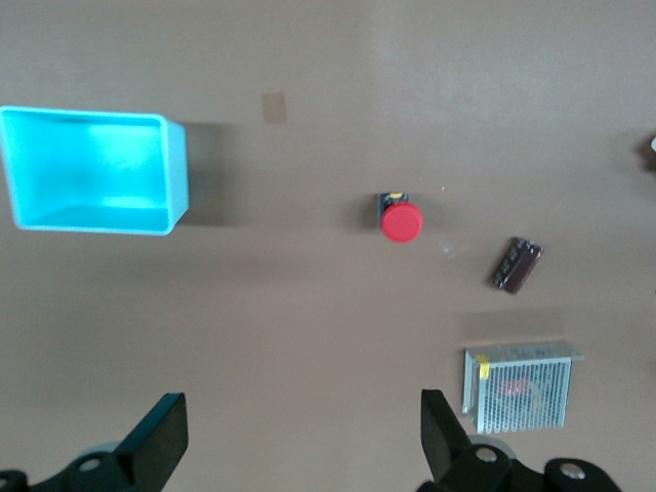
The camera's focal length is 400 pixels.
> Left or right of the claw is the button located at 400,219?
right
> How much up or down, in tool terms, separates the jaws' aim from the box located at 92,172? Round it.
up by 12 cm
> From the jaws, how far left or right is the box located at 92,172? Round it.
left by 25 cm
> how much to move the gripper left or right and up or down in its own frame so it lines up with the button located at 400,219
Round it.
right by 7 cm and up by 7 cm
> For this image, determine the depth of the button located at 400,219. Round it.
approximately 37 cm
